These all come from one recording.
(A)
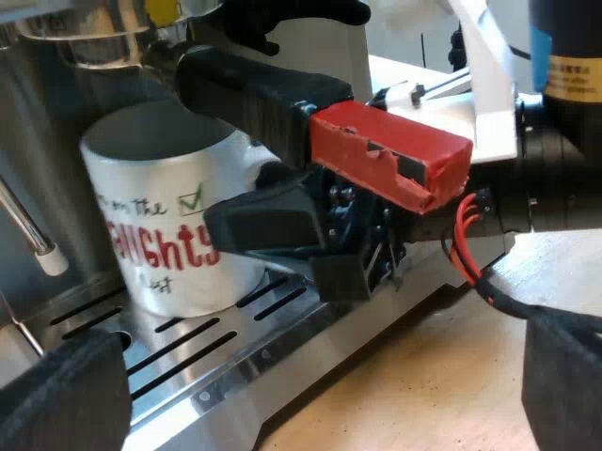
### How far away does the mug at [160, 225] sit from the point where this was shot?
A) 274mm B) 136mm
A) 274mm

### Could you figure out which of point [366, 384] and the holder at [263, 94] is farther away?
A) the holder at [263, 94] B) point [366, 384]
B) point [366, 384]

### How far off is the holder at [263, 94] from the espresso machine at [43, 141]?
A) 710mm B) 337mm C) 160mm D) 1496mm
C) 160mm

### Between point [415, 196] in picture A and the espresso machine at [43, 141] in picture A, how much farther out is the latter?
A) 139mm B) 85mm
A) 139mm

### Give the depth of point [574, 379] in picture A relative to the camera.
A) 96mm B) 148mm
A) 96mm

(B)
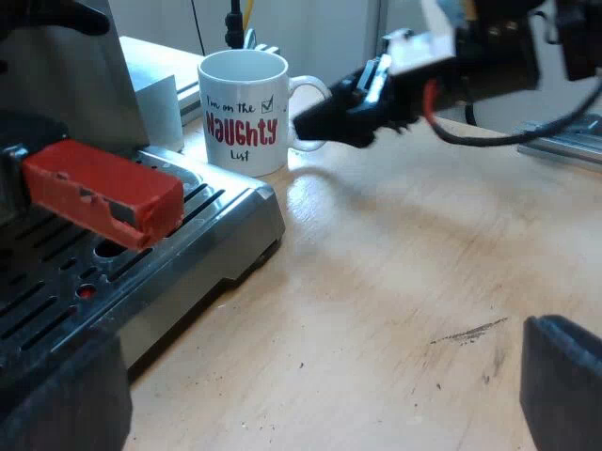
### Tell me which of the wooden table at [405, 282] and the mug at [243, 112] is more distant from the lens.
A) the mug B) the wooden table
A) the mug

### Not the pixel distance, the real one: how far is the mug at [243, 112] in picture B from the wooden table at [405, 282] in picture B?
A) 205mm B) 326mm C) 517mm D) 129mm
A) 205mm

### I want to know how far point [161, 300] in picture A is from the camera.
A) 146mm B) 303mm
B) 303mm

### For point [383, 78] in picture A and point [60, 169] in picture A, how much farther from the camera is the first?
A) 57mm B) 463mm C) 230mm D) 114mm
B) 463mm

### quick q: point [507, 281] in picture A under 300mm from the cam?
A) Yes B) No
B) No

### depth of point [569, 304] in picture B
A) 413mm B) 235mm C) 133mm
A) 413mm

